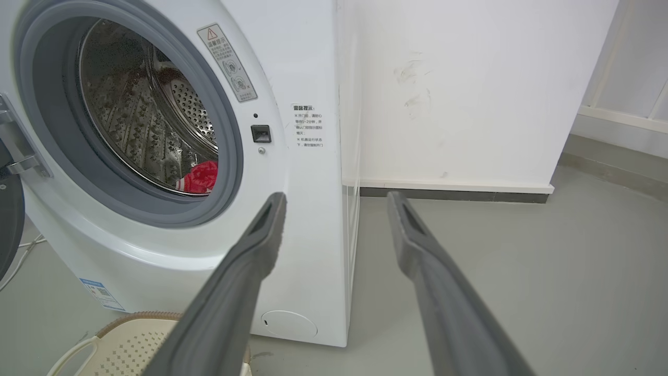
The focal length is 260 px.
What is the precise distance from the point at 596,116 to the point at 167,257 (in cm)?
166.6

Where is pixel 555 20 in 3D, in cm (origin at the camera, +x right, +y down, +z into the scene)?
(59.8, -44.0, 64.9)

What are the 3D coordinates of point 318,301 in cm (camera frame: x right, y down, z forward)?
(-2.5, 20.5, 44.7)

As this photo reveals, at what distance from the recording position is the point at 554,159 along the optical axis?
832mm

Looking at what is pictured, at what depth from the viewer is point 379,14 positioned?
721 mm

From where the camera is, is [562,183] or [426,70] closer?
[426,70]

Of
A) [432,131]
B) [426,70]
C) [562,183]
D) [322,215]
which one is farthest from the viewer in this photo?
[562,183]

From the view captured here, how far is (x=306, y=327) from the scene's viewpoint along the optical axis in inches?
19.73

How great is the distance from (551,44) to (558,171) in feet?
2.23

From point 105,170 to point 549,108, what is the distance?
1.14 m

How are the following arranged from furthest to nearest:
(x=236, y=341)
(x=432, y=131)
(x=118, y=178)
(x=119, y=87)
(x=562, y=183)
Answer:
(x=562, y=183), (x=432, y=131), (x=119, y=87), (x=118, y=178), (x=236, y=341)

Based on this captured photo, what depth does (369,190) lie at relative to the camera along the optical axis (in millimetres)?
1028

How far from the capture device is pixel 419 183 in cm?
96.5

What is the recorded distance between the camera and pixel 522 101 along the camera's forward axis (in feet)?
2.51

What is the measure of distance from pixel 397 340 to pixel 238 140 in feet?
1.75

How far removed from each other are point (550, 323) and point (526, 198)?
19.67 inches

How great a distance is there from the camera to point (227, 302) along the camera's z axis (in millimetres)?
64

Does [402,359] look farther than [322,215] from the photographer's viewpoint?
Yes

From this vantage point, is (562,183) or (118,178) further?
(562,183)

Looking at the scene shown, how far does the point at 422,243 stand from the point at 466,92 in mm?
856

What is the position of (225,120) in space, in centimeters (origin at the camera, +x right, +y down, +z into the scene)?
(-13.0, -7.8, 31.0)

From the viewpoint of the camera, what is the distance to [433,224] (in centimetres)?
87.6

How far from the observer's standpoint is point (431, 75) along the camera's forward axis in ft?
2.56
